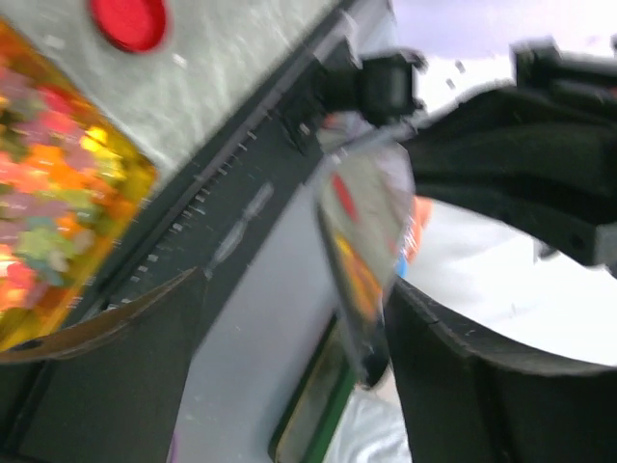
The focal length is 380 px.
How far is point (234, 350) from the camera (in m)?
0.465
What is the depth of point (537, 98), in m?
0.159
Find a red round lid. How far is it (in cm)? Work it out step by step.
Pixel: (133, 24)
Endpoints: (98, 26), (166, 26)
Size in pixels = 166 - 98 = 68 px
Actual size ≈ 5.7 cm
Distance = focal length · actual size / size in pixels = 380 · 5.7 / 68 = 31.9 cm
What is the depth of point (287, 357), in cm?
56.9
